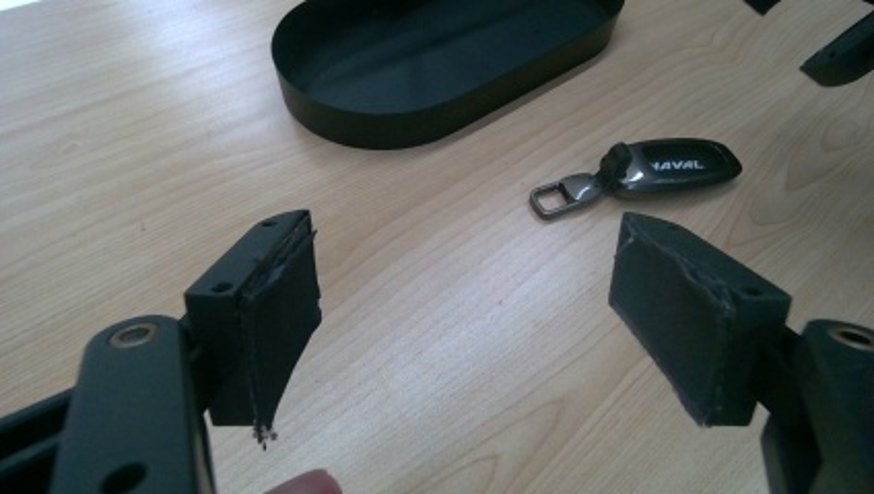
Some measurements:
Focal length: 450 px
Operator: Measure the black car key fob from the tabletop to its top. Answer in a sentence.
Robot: The black car key fob stands 26 mm high.
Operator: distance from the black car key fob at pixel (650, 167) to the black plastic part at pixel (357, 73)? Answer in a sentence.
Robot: The distance of the black car key fob at pixel (650, 167) from the black plastic part at pixel (357, 73) is about 214 mm.
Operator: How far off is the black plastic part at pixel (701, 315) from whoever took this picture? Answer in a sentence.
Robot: In this image, the depth of the black plastic part at pixel (701, 315) is roughly 92 mm.
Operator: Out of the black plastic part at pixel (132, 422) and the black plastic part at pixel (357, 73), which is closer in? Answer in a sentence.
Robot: Measured from the camera, the closer of the black plastic part at pixel (132, 422) and the black plastic part at pixel (357, 73) is the black plastic part at pixel (132, 422).
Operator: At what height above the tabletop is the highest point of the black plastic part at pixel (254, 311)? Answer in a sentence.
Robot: The top of the black plastic part at pixel (254, 311) is 129 mm above the tabletop.
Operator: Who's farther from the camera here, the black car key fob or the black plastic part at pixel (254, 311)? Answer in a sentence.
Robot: Ranking the black car key fob and the black plastic part at pixel (254, 311) by depth, the farther comes out as the black car key fob.
